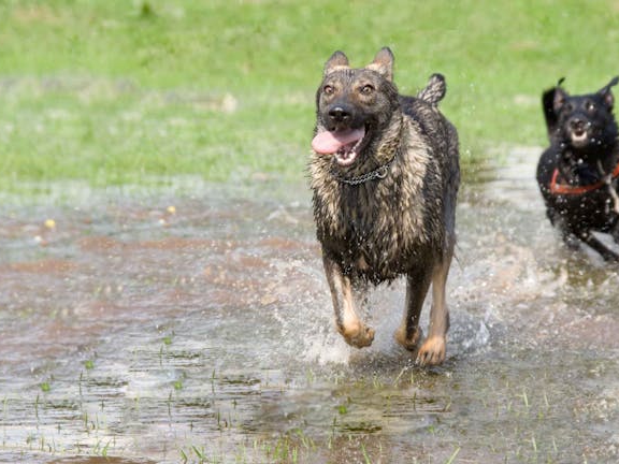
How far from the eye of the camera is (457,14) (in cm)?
5330

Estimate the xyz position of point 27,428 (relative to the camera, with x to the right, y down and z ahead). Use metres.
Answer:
(-1.30, 0.91, 10.35)

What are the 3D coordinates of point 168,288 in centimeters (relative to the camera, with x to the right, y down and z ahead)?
(-102, 41, 1622)

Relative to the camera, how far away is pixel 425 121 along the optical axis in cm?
1319

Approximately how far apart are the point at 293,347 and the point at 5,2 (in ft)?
140

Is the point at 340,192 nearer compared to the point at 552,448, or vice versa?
the point at 552,448

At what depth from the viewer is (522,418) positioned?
405 inches

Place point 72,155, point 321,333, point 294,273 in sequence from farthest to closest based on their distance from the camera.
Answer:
point 72,155 > point 294,273 > point 321,333

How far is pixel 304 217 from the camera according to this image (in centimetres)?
2148

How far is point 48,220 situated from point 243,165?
7.24 metres

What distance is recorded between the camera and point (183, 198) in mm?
23536

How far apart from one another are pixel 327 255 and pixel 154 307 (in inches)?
118

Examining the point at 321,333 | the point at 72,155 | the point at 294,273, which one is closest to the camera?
the point at 321,333

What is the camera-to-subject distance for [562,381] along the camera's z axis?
37.7 ft

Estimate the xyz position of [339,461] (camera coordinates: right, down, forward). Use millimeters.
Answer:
(123, 954, 9297)

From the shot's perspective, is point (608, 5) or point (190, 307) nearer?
point (190, 307)

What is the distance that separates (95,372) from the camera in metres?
12.2

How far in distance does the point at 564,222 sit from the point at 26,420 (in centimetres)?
833

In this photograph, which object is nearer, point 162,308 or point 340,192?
point 340,192

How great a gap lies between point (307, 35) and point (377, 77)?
3855 cm

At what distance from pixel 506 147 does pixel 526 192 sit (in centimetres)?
630

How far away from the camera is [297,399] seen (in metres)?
11.2

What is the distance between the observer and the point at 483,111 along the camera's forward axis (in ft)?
122
